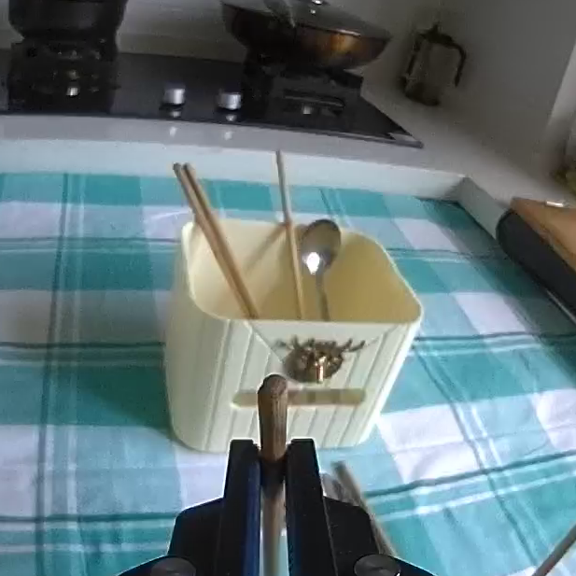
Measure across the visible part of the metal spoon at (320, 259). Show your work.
Real size ~ 7.0 cm
Opposite edges: (320, 219), (320, 305)
Size in the image = 305 - 219 = 86 px
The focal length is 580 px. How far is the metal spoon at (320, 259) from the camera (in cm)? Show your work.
Depth = focal length * real size / size in the image = 580 * 7.0 / 86 = 47.2 cm
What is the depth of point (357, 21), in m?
0.939
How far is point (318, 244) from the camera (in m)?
0.459
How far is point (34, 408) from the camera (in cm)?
41.3
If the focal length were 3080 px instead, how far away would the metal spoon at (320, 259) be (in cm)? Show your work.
Depth = focal length * real size / size in the image = 3080 * 7.0 / 86 = 250.7 cm
